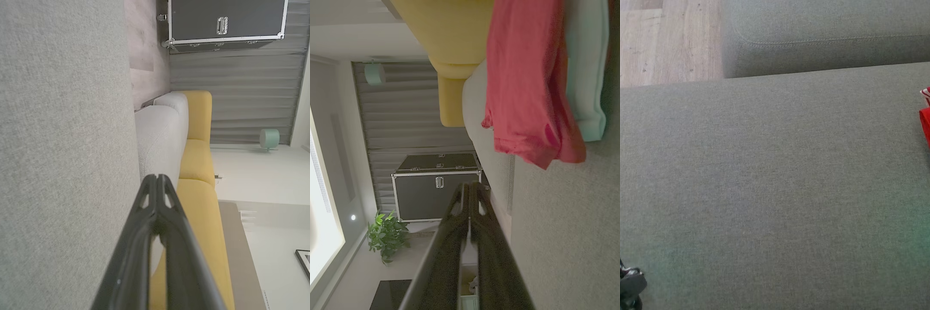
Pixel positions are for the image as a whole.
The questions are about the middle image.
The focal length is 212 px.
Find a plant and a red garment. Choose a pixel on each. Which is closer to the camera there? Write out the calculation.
Plant: at (385, 234), depth ≈ 330.2 cm
Red garment: at (528, 86), depth ≈ 16.2 cm
Depths: 16.2 < 330.2
Closer: red garment
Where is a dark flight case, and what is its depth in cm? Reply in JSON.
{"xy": [437, 184], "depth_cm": 282.5}
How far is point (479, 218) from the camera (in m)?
0.082
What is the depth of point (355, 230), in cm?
370.4
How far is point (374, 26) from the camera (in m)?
1.582
